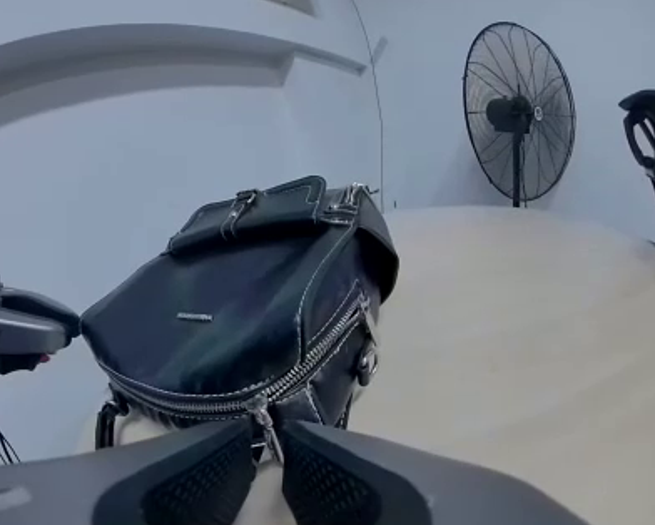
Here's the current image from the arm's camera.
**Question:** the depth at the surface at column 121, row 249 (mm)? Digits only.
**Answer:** 610

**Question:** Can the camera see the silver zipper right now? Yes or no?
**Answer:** yes

